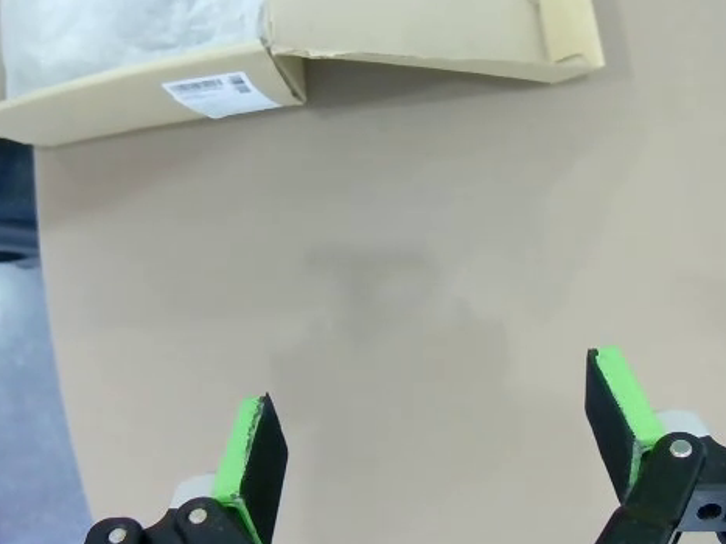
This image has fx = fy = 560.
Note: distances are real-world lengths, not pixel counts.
How far off is point (398, 493) from point (527, 73)? Answer: 30.9 centimeters
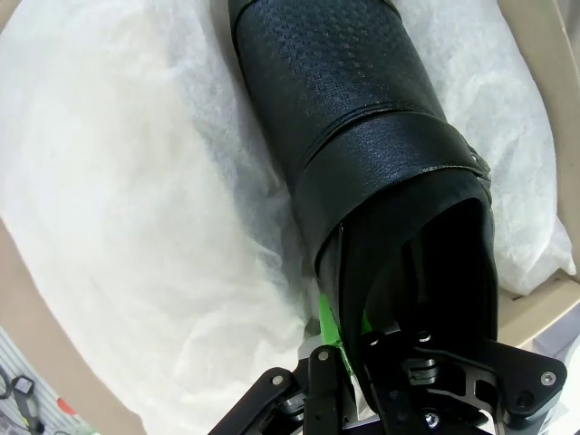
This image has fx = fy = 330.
How far off is point (41, 62) from point (372, 226)? Answer: 22.9 centimeters
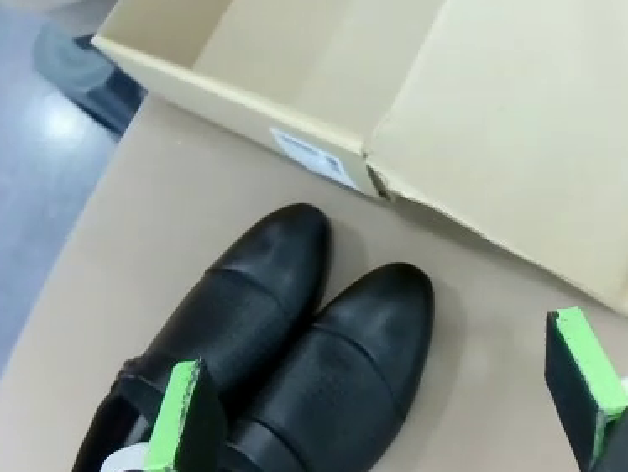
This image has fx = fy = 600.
How far off is point (15, 61) from the shoes at (299, 370)? Answer: 178.4 centimeters
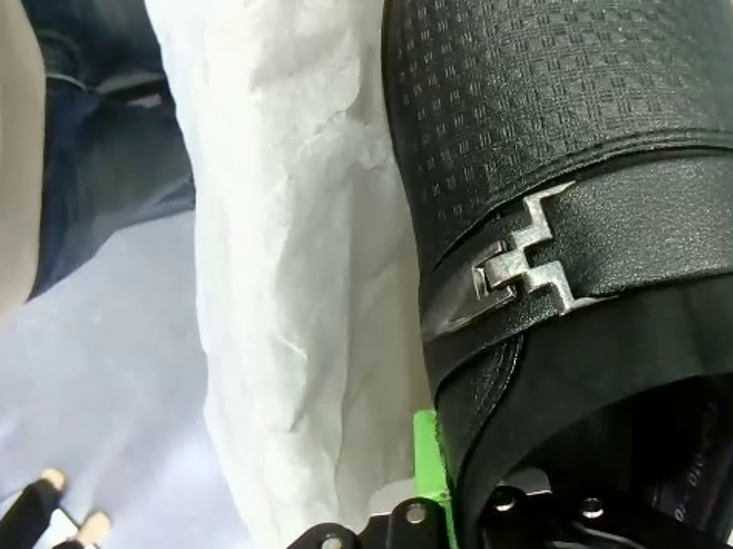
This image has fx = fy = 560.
How far off is point (57, 303) from point (579, 241)? Answer: 149.2 centimeters
